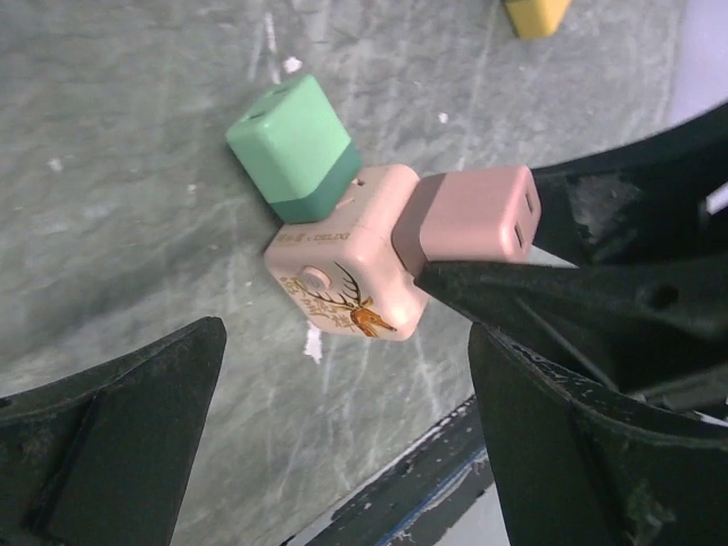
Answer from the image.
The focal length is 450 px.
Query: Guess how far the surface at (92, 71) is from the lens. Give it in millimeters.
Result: 150 mm.
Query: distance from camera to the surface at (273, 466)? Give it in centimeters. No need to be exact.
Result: 24 cm.
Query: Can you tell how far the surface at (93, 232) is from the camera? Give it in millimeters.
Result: 161 mm.
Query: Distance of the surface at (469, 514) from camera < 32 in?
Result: Yep.
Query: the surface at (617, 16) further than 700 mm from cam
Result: Nope.
